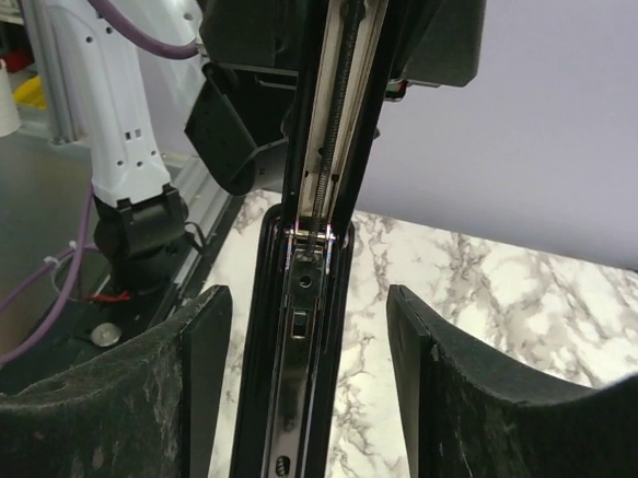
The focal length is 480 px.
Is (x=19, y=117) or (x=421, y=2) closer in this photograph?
(x=421, y=2)

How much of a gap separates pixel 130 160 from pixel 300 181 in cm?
35.8

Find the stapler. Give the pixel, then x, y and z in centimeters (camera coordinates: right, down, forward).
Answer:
(293, 408), at (-0.8, 5.2, 14.5)

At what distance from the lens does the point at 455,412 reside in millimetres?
69

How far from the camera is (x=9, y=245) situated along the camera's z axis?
1.962 feet

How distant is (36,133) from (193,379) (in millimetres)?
840

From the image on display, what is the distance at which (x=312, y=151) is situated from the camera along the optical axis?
0.439 feet

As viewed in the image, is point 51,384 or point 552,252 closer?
point 51,384

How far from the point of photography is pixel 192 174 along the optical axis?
0.768 metres

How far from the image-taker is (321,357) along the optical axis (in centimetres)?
14.7

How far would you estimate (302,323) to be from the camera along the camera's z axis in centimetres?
14.5

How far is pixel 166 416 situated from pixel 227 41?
93 mm

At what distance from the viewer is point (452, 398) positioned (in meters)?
0.071

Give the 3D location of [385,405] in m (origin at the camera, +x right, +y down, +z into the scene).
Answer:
(0.072, 0.179, 0.511)

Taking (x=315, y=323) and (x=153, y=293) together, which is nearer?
(x=315, y=323)

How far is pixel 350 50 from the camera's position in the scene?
11.6cm

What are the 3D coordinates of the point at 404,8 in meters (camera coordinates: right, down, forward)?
(0.020, -0.054, 0.109)

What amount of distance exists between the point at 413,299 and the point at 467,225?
714 millimetres
